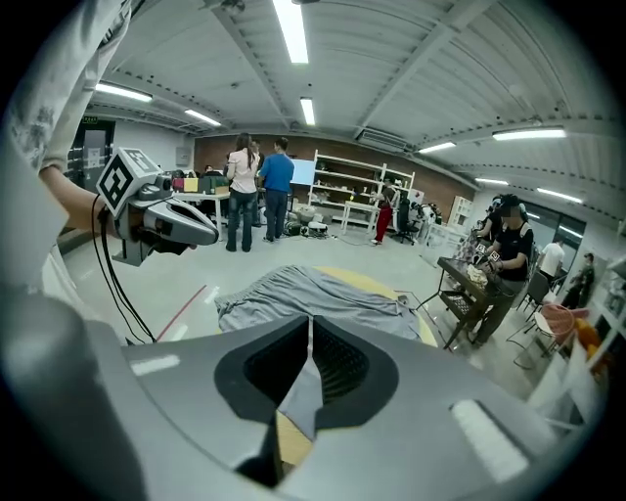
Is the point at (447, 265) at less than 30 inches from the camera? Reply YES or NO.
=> NO
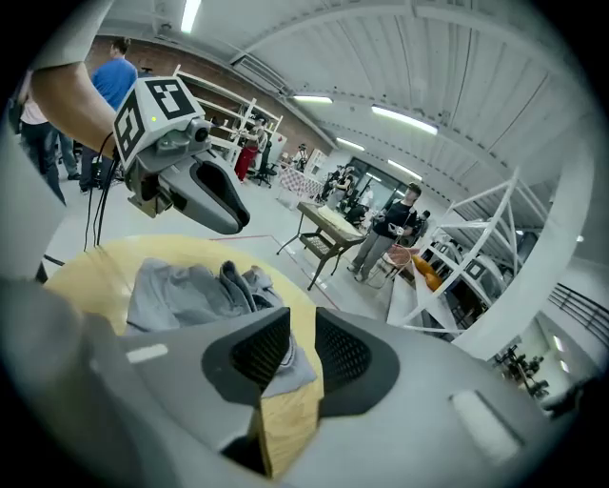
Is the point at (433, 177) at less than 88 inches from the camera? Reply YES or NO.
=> NO
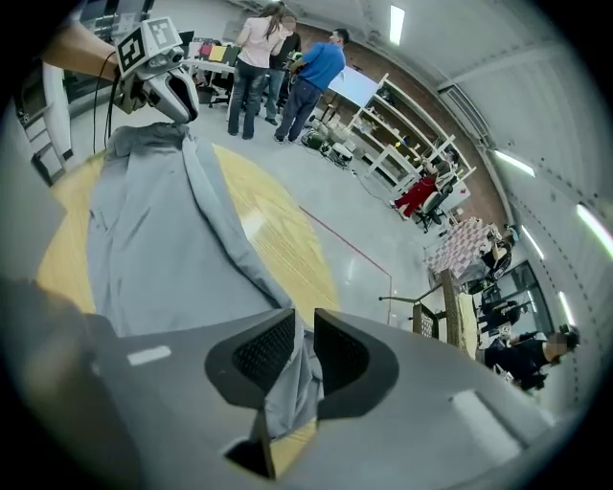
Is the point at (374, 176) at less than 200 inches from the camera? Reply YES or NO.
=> YES
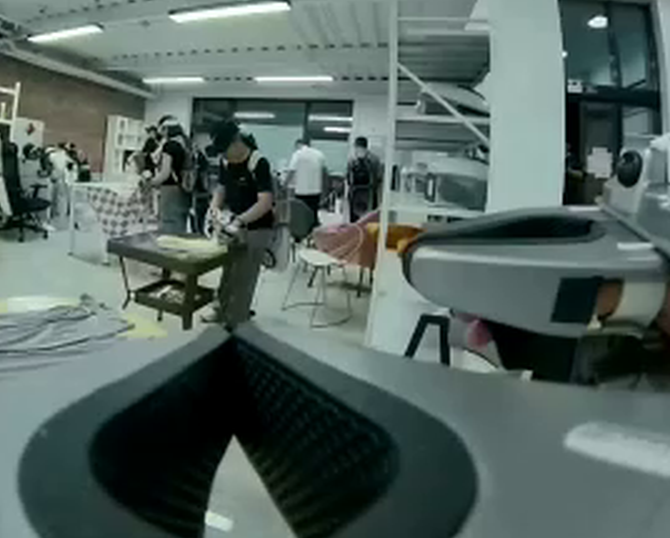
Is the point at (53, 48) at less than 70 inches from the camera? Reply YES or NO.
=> NO
